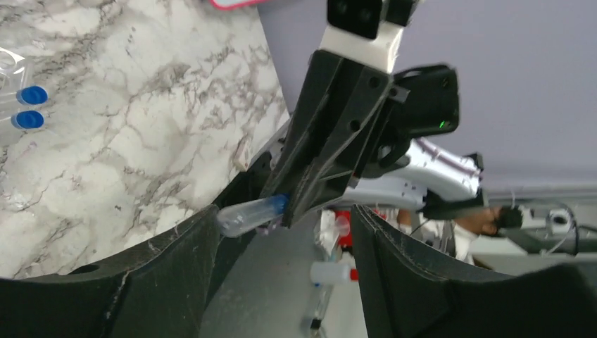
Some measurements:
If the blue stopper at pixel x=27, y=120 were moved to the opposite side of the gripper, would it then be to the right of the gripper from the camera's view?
Yes
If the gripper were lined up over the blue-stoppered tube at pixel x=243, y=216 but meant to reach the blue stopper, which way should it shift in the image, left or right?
Left
